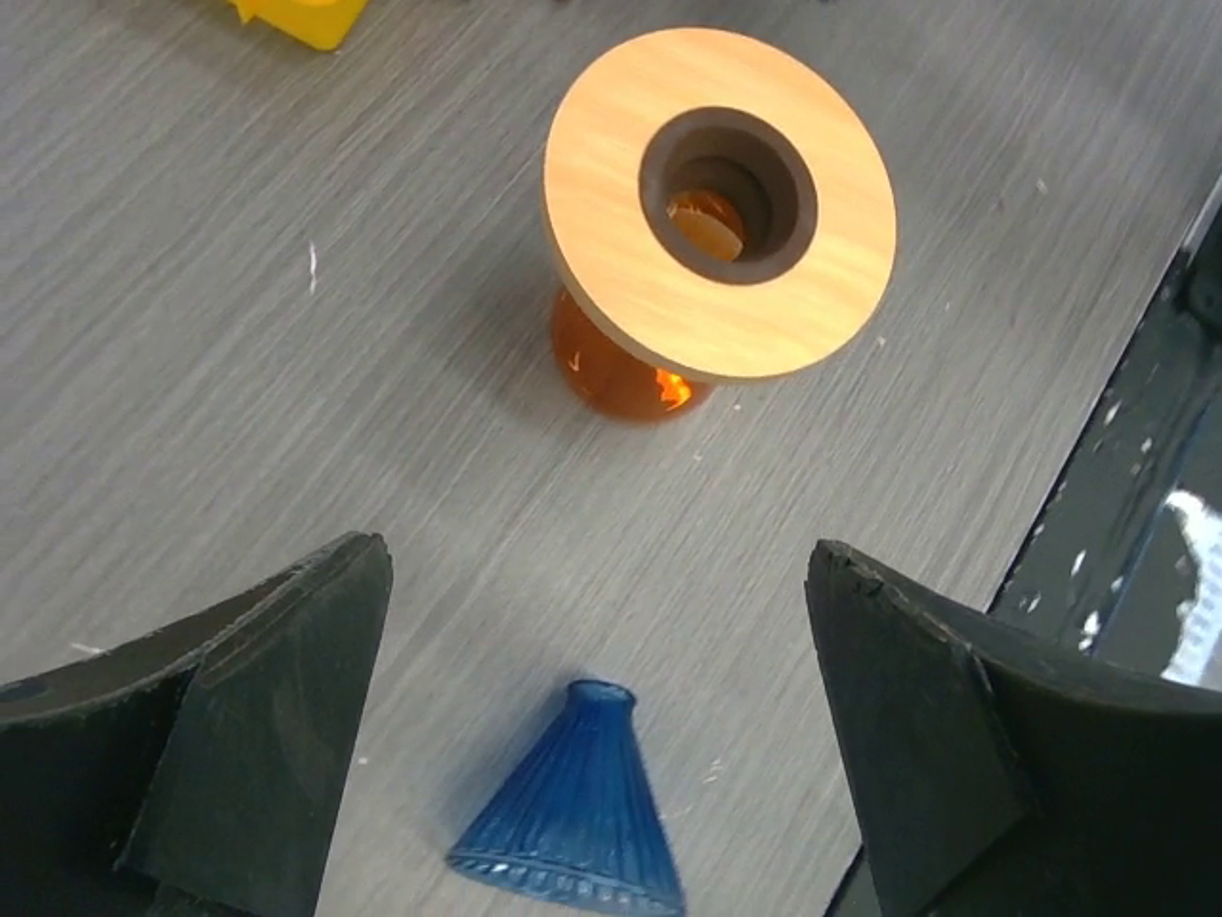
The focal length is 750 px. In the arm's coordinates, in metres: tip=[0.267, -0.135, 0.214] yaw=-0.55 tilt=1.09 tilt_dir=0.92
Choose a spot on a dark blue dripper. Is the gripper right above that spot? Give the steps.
Dark blue dripper: at (569, 831)
Spot straight below the gripper: (517, 590)
Offset right in the image ≈ 0.015 m
Offset up in the image ≈ -0.088 m
Image right, in the arm's axes = (cos(yaw), sin(yaw)) = (cos(-0.55), sin(-0.55)) = (0.853, -0.523)
Image up, in the arm's axes = (-sin(yaw), cos(yaw)) = (0.523, 0.853)
Move = offset right * image right + offset up * image up = 0.015 * (0.853, -0.523) + (-0.088) * (0.523, 0.853) = (-0.033, -0.083) m
New position = tip + move = (0.267, -0.135) + (-0.033, -0.083) = (0.234, -0.218) m
Distance to move = sqrt((-0.033)^2 + (-0.083)^2) = 0.089 m
Lined up (within 0.02 m)? 0.089 >= 0.02, so no
